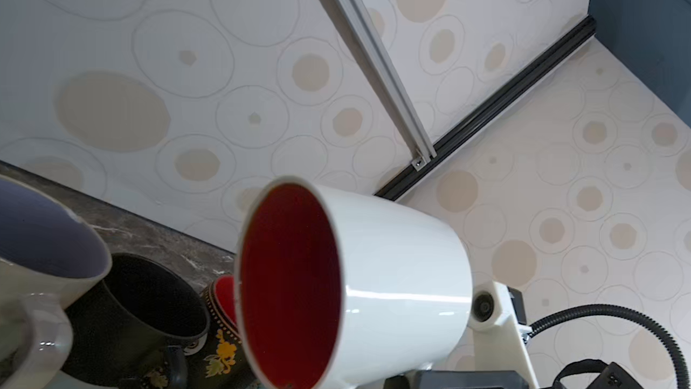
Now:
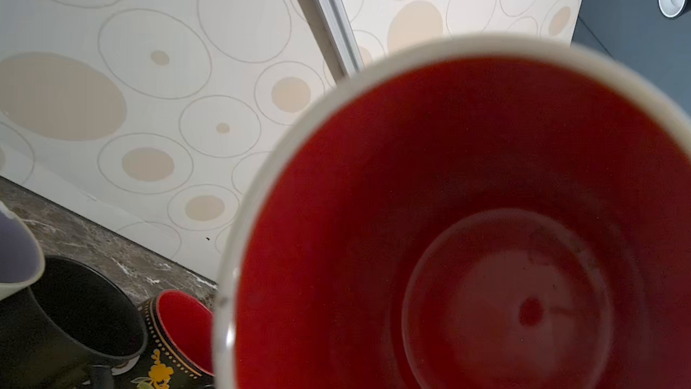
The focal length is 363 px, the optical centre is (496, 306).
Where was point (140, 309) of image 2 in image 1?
[202, 295]
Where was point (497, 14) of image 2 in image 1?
out of view
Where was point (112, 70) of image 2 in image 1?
[149, 78]
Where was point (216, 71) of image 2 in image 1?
[238, 61]
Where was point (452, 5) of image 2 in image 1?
out of view
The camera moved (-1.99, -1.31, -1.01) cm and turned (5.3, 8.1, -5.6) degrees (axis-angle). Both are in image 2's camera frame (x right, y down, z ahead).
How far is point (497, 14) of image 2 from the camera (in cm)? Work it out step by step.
Match in image 1: out of view, so can't triangulate
Depth by eye ≈ 65.5 cm
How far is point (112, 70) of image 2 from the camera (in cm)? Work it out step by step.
Match in image 1: (149, 78)
Lens distortion: small, but non-square pixels can throw off triangulation
Depth by eye ≈ 42.4 cm
